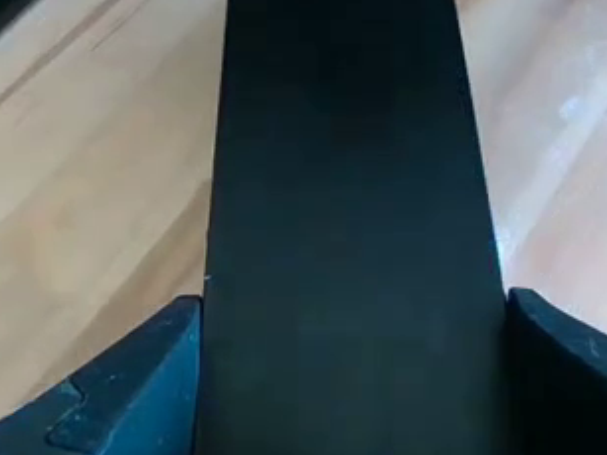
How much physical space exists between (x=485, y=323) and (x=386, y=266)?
0.058ft

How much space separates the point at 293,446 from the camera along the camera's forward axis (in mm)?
90

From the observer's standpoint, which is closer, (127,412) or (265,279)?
(127,412)

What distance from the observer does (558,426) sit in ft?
0.275

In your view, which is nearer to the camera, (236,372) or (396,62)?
(236,372)

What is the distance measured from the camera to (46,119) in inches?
8.44

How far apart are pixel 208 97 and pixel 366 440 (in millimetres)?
152

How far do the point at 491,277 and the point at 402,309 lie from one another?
16 mm

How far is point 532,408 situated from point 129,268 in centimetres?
13.5

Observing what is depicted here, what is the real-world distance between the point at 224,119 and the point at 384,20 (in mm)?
41

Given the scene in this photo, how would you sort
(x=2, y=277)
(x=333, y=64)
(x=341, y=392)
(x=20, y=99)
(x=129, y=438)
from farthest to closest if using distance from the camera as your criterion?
1. (x=20, y=99)
2. (x=2, y=277)
3. (x=333, y=64)
4. (x=341, y=392)
5. (x=129, y=438)

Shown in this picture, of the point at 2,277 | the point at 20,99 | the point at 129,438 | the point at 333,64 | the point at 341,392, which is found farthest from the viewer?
the point at 20,99

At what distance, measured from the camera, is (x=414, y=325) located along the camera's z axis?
10.0cm

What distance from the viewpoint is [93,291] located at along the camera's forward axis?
0.192 metres

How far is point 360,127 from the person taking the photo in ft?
0.390

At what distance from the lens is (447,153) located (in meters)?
0.116

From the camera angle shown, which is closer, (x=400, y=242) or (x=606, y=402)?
(x=606, y=402)

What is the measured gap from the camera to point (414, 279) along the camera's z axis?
0.341ft

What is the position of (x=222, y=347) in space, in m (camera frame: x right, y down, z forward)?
(-0.012, 0.018, 0.098)

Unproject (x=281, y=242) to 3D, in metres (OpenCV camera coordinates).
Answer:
(-0.004, 0.002, 0.107)

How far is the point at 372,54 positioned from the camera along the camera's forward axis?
128 mm

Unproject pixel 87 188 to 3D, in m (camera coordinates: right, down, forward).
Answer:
(-0.069, -0.012, 0.205)

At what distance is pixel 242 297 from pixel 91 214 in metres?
0.116
